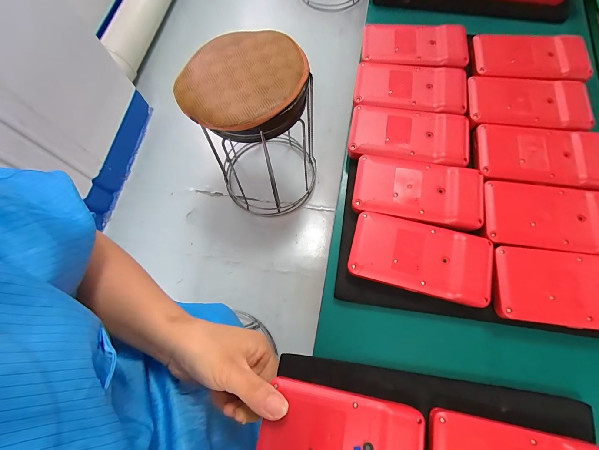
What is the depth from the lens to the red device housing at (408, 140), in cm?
29.0
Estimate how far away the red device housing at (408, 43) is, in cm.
33.2
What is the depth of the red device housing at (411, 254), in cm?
25.2
